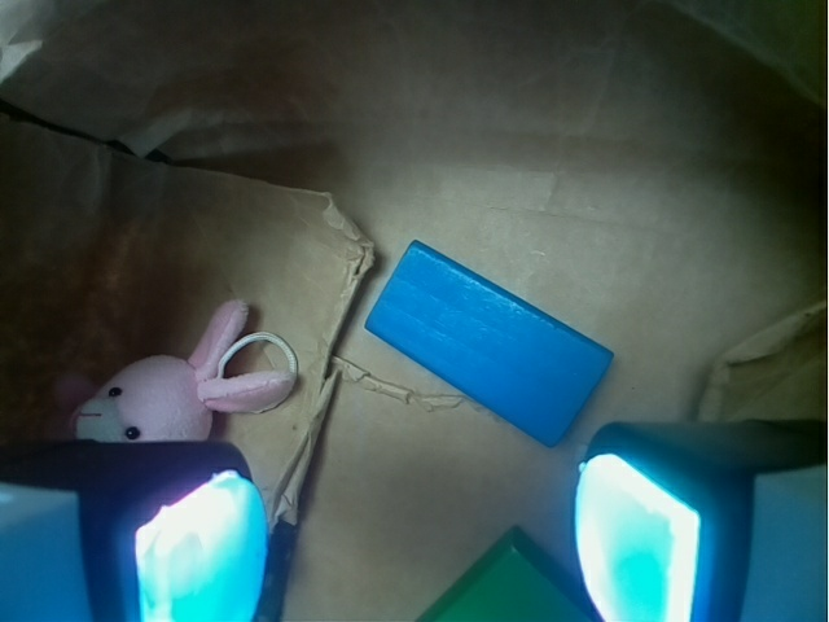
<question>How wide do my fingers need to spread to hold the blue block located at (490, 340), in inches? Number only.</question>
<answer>1.2</answer>
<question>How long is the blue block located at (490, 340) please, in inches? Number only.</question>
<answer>2.5</answer>
